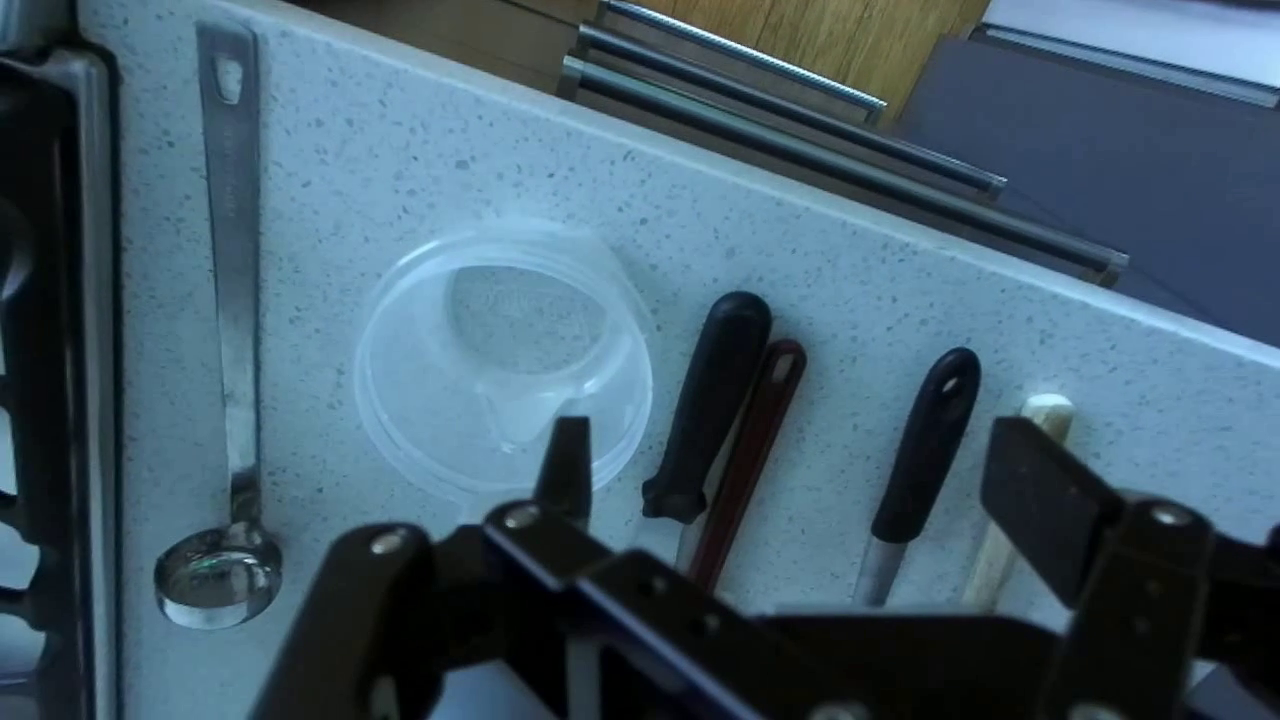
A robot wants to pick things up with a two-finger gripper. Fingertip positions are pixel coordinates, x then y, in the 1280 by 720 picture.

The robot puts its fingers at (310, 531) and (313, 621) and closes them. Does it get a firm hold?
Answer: No

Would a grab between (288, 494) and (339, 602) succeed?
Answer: No

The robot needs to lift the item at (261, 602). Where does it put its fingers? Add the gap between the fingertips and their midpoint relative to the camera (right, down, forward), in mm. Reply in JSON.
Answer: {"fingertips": [[194, 512], [265, 617]], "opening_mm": 75, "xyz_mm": [-210, 104, 373]}

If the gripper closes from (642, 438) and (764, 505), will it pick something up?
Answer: Yes

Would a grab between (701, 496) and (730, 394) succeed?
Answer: No

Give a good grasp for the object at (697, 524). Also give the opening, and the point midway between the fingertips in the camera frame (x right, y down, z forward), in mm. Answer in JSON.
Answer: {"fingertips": [[652, 428], [779, 451]], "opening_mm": 65, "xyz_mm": [35, 39, 364]}

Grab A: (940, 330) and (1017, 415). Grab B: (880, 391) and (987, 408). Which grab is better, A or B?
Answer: B

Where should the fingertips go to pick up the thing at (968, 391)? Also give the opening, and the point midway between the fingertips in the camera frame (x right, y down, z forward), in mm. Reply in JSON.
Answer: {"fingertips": [[866, 466], [954, 471]], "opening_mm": 46, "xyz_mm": [135, 54, 375]}

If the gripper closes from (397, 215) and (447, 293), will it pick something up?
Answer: Yes

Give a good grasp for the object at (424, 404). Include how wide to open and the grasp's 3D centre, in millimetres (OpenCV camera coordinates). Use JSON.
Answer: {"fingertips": [[330, 287], [442, 333]], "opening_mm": 45, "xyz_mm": [-101, -20, 286]}

